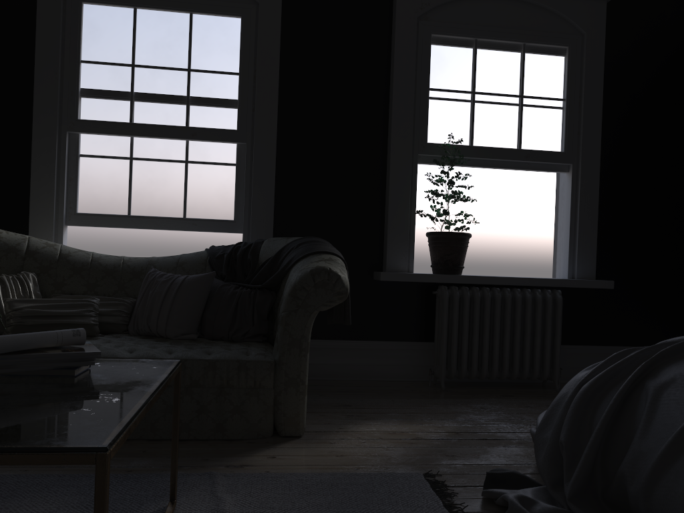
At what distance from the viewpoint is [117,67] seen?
4621mm

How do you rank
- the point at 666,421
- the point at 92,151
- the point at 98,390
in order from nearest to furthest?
1. the point at 98,390
2. the point at 666,421
3. the point at 92,151

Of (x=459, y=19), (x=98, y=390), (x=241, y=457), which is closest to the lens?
(x=98, y=390)

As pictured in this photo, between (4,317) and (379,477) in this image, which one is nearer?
(379,477)

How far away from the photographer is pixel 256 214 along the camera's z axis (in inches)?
186

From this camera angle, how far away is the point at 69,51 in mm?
4547

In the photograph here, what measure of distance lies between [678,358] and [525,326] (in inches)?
95.2

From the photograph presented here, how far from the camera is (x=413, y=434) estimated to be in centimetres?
340

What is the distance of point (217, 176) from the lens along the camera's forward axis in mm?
4781

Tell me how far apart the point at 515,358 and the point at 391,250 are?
132 cm

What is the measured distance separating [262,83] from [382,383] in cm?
260

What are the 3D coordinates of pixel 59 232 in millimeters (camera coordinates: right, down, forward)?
(-2174, -278, 4551)

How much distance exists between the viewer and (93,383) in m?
1.80

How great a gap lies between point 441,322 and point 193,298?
6.68 feet

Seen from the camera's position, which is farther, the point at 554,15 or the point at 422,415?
the point at 554,15

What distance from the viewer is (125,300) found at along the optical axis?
12.9 feet

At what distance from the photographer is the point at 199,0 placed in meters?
4.67

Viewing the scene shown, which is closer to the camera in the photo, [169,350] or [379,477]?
[379,477]

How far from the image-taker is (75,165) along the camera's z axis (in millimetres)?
4613

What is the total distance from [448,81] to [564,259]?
1830 millimetres

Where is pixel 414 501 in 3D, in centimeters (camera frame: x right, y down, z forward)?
(29, 95, 240)

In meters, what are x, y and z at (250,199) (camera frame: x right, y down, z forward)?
(-0.74, -0.55, 4.76)

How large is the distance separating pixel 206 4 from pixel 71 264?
2.30m
